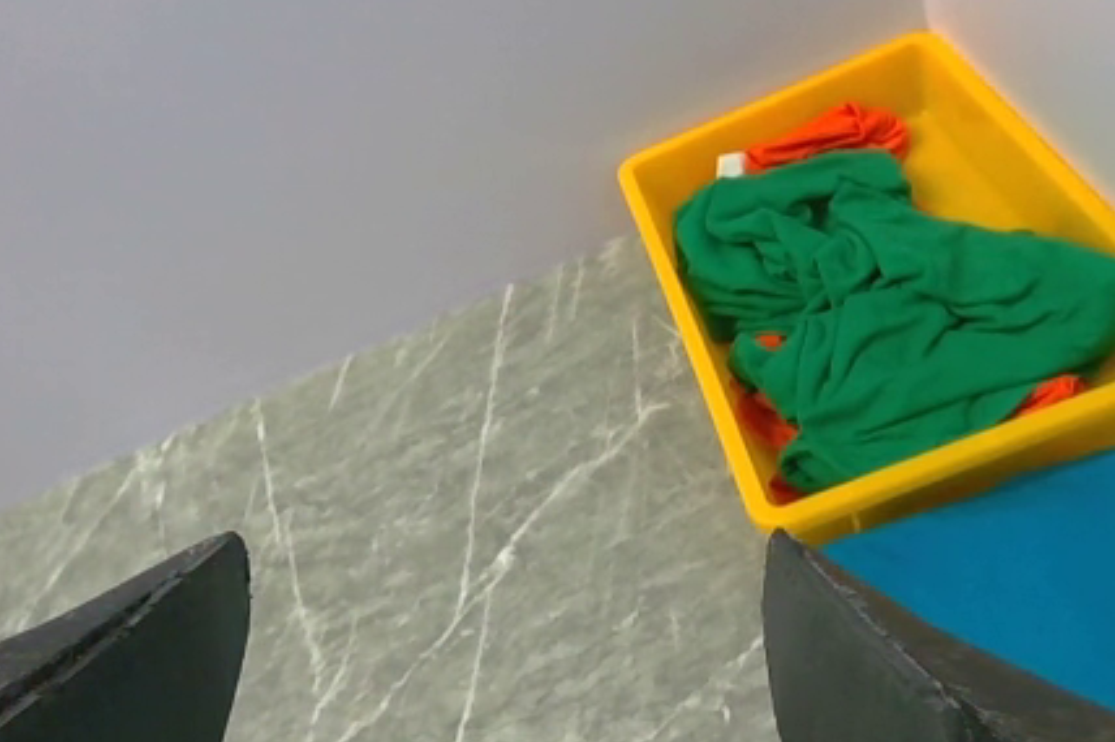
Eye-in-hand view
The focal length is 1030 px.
For a 20 in opening, is the yellow bin seen at (980, 167) narrow enough?
Answer:
Yes.
How far back from the lens is the fabric seen at (847, 126)?
Answer:
Approx. 29.4 in.
Measure the yellow bin seen at (980, 167) to the fabric seen at (847, 126), straight line.
Answer:
Approx. 3.9 in.
